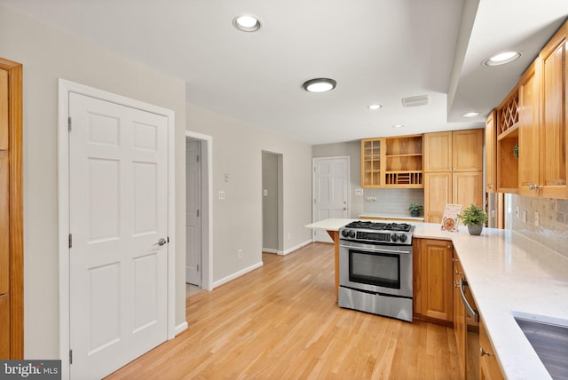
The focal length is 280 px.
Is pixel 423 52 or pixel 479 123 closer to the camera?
pixel 423 52

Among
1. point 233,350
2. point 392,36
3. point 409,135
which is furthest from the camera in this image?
point 409,135

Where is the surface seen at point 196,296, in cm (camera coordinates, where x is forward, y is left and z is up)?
(359, 111, -135)

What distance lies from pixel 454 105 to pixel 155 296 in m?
3.09

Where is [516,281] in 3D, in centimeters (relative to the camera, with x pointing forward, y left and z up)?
(149, -123, -48)

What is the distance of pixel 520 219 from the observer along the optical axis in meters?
2.59

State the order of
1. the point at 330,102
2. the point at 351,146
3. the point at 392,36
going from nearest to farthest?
the point at 392,36 < the point at 330,102 < the point at 351,146

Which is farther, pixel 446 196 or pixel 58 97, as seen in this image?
pixel 446 196

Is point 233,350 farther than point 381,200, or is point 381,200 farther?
point 381,200

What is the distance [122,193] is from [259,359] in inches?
66.1

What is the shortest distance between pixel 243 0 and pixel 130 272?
204 centimetres

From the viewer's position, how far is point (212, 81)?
2668 millimetres

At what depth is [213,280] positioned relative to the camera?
3840 millimetres

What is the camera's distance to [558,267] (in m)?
1.70

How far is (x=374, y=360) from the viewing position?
2.25 meters

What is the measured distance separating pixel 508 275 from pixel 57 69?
2.98 m

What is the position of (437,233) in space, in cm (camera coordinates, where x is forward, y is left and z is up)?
(299, -163, -46)

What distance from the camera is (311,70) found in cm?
240

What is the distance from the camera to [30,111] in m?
1.66

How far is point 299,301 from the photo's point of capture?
341 cm

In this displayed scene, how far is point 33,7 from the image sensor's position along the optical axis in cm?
159

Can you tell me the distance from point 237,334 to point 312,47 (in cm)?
254

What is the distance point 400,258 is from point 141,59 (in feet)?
9.75
